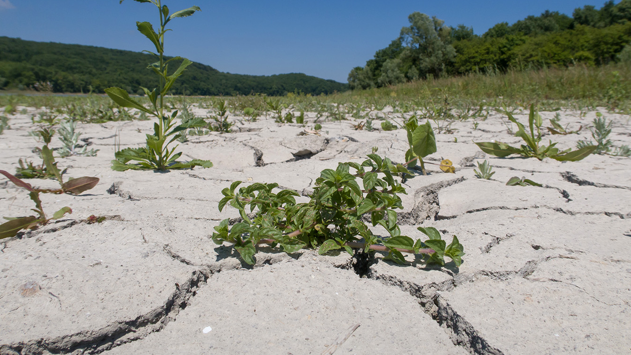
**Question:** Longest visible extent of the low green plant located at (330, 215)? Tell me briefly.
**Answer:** Maybe 24.5 centimeters.

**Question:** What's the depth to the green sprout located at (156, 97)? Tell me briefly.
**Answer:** 66.4 centimeters or so.

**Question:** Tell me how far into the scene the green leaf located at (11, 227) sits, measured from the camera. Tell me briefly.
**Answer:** The green leaf located at (11, 227) sits about 41.4 centimeters away.

